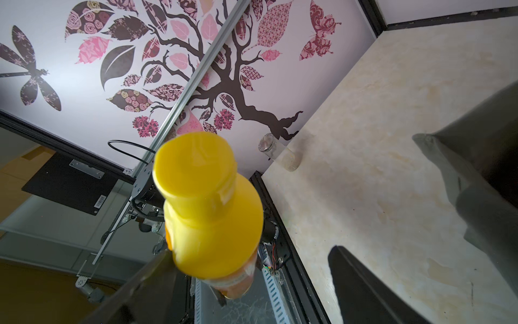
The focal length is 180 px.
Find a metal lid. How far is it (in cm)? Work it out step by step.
Location: (267, 142)
Endpoints: (261, 151), (271, 134)
Span in the image = √((271 - 261)² + (151 - 134)²) = 20 px
True span ≈ 6.8 cm
Distance from the camera = focal length · true span / span in the image = 180 · 6.8 / 20 = 61.2 cm
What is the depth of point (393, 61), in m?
0.579
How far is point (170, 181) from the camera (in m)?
0.059
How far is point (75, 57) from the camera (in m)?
0.524
